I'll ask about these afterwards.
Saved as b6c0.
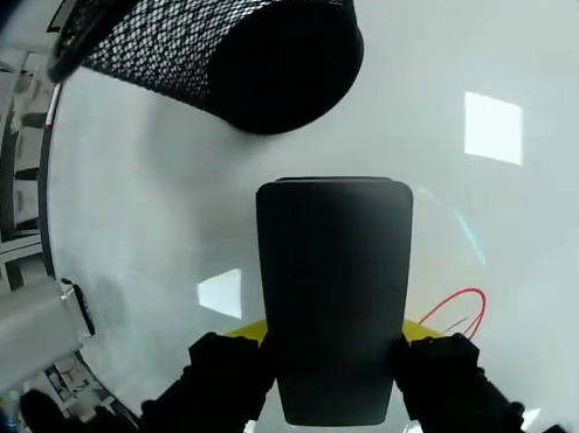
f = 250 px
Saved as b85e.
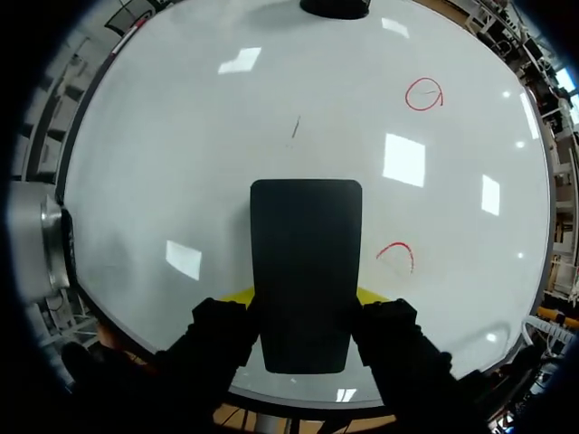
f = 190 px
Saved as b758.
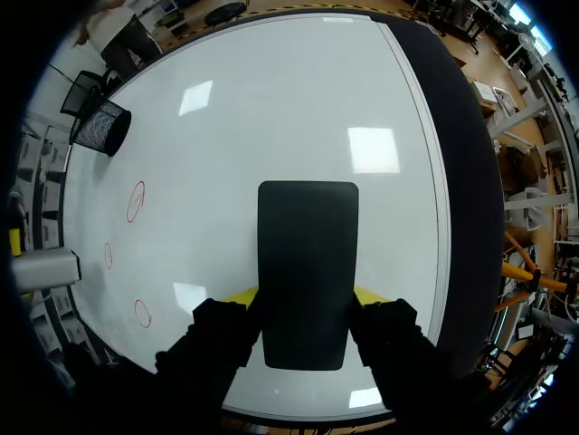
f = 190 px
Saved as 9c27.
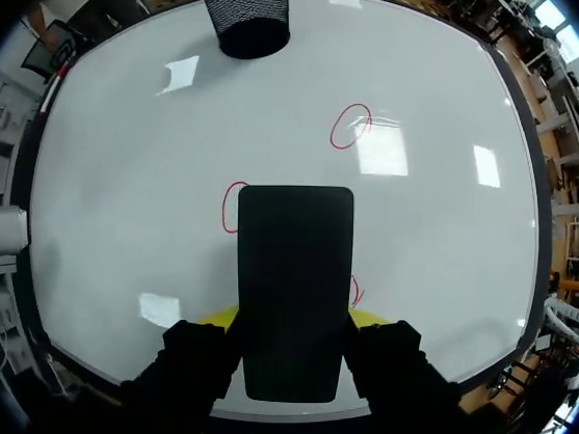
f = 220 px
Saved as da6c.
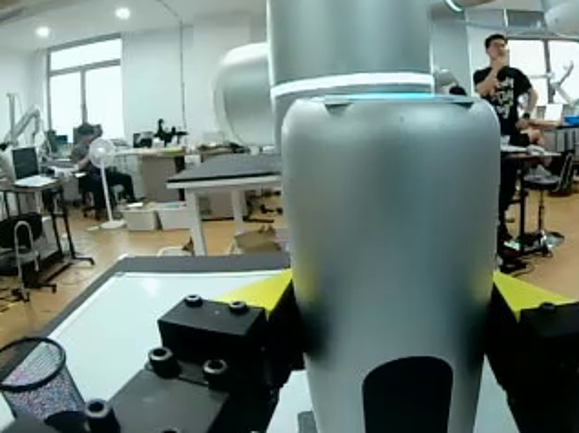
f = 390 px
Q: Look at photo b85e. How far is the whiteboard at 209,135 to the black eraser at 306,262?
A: My estimate is 0.112 m.
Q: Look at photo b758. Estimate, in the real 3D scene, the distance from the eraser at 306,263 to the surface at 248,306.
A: Roughly 0.036 m.
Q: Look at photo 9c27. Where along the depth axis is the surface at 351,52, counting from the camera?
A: It's roughly 0.191 m from the lens.
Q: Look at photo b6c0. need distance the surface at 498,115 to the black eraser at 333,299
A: It comes to 0.108 m.
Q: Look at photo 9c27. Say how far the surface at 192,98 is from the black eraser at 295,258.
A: They're about 0.200 m apart.
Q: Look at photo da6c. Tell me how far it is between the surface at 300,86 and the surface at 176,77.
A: Approximately 5.539 m.
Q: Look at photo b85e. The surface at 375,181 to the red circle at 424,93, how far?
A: I get 0.103 m.
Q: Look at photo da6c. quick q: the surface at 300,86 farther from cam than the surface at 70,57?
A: nope
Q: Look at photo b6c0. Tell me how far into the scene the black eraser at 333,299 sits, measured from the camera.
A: Maybe 0.076 m.
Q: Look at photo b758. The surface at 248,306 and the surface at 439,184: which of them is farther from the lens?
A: That would be the surface at 439,184.
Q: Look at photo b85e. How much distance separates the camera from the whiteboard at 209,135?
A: Roughly 0.120 m.
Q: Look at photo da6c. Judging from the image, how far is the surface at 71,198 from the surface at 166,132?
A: It's about 2.062 m.
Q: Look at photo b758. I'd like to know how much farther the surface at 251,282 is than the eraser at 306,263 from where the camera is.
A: 0.070 m more distance.
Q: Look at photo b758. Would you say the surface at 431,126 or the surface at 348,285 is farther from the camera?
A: The surface at 431,126 lies farther out.
